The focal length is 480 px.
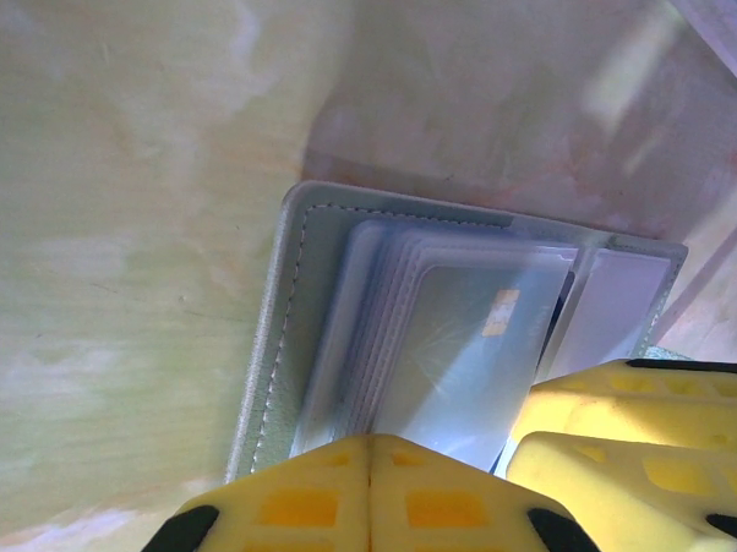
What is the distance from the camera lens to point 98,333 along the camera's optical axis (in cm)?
6.9

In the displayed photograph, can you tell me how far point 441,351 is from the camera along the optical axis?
0.10 m

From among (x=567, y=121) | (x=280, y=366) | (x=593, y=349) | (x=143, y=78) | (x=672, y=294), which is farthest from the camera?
(x=672, y=294)

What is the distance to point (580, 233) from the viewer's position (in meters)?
0.13

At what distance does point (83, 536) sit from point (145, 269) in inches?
1.92

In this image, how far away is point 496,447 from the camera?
4.95 inches

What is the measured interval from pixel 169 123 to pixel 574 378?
11.5 cm

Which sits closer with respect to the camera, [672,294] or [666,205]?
[666,205]

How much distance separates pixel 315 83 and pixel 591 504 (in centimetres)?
9.0

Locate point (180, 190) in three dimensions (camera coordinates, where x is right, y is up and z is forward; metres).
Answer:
(-0.027, 0.012, 0.068)

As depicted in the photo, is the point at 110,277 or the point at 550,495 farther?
the point at 550,495

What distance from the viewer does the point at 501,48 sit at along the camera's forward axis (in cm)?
9.2

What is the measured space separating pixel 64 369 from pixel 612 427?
11.8 centimetres

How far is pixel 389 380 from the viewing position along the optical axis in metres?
0.09

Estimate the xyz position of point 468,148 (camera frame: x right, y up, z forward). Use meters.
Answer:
(0.020, 0.026, 0.097)

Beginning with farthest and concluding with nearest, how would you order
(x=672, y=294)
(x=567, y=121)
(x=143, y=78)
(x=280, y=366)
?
(x=672, y=294) → (x=567, y=121) → (x=280, y=366) → (x=143, y=78)

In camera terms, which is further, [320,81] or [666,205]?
[666,205]

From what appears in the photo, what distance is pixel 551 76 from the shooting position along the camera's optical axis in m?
0.10

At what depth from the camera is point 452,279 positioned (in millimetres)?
89

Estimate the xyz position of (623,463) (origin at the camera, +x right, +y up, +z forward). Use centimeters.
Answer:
(5.0, -3.6, 9.3)

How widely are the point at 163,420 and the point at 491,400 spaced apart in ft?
0.24

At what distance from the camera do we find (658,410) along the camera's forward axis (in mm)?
115

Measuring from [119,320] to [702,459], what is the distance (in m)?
0.11
